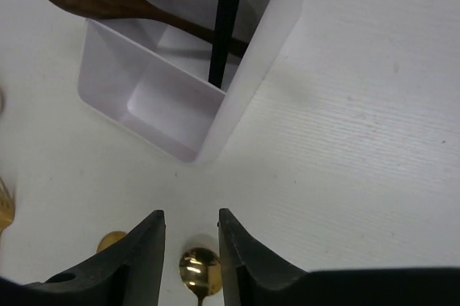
Which vertical direction in the frame gets the white container at (145, 71) over to the gold spoon at (200, 266)? Answer: down
Moving 6.1cm along the pointing direction, do the gripper's fingertips overshoot the gold spoon at (200, 266)? True or false? Answer: true
In the picture, does the white container at (145, 71) sit to the left or to the right of the jaws of the gripper? Answer: left
